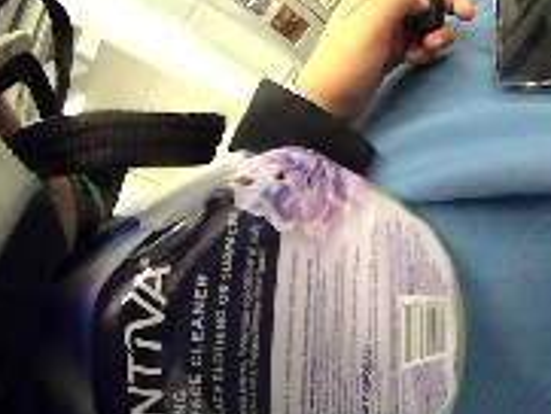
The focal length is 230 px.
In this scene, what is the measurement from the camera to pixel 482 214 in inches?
3.39

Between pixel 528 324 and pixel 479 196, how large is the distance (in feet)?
0.208

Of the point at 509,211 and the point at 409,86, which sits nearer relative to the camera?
the point at 509,211

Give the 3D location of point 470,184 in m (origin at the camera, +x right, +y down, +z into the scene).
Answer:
(0.088, -0.010, 0.083)

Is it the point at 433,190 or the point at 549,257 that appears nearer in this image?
the point at 549,257

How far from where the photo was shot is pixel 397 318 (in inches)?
2.47

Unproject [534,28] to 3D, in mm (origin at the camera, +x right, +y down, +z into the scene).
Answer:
(153, -122, 60)

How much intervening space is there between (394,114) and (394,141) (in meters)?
0.041

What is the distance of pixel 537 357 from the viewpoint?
0.042 m

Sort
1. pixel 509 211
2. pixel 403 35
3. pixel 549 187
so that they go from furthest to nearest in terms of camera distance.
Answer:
pixel 403 35
pixel 509 211
pixel 549 187

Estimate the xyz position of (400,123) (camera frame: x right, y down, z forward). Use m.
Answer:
(0.091, -0.065, 0.155)

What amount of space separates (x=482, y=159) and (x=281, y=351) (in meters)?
0.113

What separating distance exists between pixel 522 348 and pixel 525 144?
92 mm

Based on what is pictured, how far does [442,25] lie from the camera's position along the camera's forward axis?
12.4 cm

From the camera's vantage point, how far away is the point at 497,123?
7.7cm

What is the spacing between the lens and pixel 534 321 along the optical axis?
0.049 m

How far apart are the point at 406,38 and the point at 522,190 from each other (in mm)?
162

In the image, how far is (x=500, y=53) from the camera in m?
0.085

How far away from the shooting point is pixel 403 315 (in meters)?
0.064

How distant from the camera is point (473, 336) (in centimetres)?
7.1

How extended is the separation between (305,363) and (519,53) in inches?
7.62

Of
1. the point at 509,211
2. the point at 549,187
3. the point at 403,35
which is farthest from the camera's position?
the point at 403,35

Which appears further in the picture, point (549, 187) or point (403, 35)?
point (403, 35)
